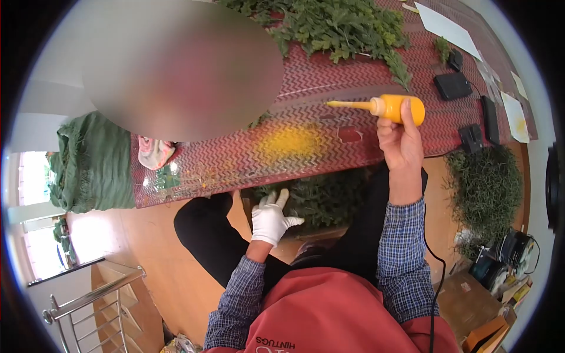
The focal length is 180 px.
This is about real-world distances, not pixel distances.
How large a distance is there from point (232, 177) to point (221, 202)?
130mm

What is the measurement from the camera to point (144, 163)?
0.51 m

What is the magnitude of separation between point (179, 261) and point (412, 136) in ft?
4.25

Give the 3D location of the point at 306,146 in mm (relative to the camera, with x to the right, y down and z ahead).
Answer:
(48, -90, 398)

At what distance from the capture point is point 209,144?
0.45 meters

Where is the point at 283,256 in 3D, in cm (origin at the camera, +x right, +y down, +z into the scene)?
(-0.6, 30.7, 76.0)

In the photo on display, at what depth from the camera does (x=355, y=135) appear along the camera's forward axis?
0.37m

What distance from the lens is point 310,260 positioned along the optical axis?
0.56 meters

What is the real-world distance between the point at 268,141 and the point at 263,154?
3.3cm

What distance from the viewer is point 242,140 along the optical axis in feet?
1.40

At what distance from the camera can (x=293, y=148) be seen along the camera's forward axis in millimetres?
404

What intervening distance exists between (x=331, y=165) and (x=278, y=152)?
12.4 cm

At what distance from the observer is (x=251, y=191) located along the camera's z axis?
0.70 meters

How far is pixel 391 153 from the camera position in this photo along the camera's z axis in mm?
246

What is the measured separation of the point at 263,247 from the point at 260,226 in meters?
0.05

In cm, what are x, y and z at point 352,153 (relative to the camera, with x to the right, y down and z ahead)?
(15.0, -7.5, 37.9)

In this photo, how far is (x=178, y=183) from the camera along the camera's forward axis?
476mm

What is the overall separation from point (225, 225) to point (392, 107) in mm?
493
